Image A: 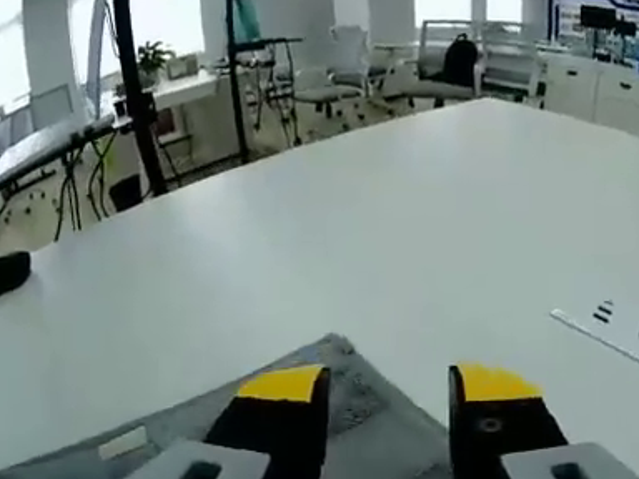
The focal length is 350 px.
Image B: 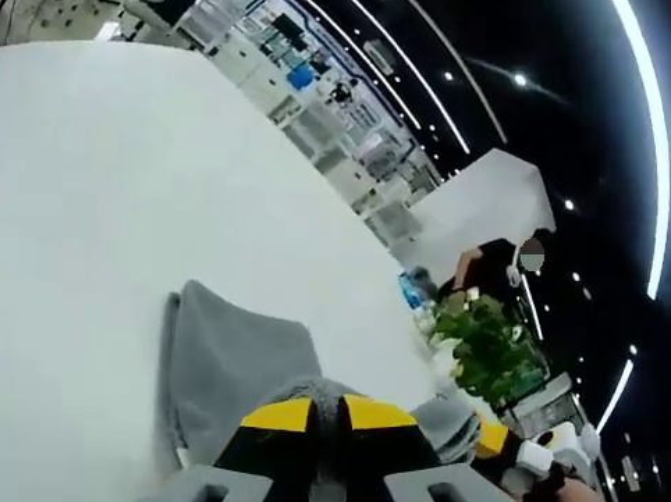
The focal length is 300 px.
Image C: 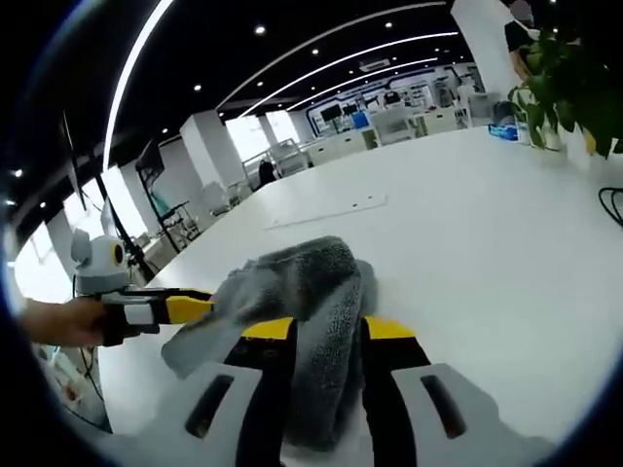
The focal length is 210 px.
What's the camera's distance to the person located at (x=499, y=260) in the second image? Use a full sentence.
The distance between the lens and the person located at (x=499, y=260) in the second image is 5 feet.
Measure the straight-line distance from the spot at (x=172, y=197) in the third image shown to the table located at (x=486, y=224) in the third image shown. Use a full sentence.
The distance of the spot at (x=172, y=197) in the third image shown from the table located at (x=486, y=224) in the third image shown is about 17 feet.
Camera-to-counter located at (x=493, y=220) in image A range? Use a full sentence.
Measured from the camera, the counter located at (x=493, y=220) in image A is 1 foot away.
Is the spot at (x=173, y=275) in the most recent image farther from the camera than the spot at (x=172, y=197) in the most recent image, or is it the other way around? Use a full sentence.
Between the spot at (x=173, y=275) in the most recent image and the spot at (x=172, y=197) in the most recent image, the more distant from the lens is the spot at (x=172, y=197) in the most recent image.
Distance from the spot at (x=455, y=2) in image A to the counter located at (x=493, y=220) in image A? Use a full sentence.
The spot at (x=455, y=2) in image A lies at a distance from the counter located at (x=493, y=220) in image A of about 19 feet.
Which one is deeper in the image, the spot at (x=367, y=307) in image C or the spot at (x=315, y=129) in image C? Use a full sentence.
From the camera's viewpoint, the farther of the spot at (x=315, y=129) in image C and the spot at (x=367, y=307) in image C is the spot at (x=315, y=129) in image C.
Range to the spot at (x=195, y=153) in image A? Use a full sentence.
The spot at (x=195, y=153) in image A has a depth from the camera of 10 feet.
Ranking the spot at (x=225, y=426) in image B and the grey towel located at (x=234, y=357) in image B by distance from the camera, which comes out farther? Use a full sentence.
Looking at the spot at (x=225, y=426) in image B and the grey towel located at (x=234, y=357) in image B, the one further back is the grey towel located at (x=234, y=357) in image B.
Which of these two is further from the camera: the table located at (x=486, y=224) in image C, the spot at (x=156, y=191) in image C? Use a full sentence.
Between the table located at (x=486, y=224) in image C and the spot at (x=156, y=191) in image C, the object deeper in the scene is the spot at (x=156, y=191) in image C.
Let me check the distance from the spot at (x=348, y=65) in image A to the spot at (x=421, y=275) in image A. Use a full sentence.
The vector from the spot at (x=348, y=65) in image A to the spot at (x=421, y=275) in image A has a length of 10 feet.
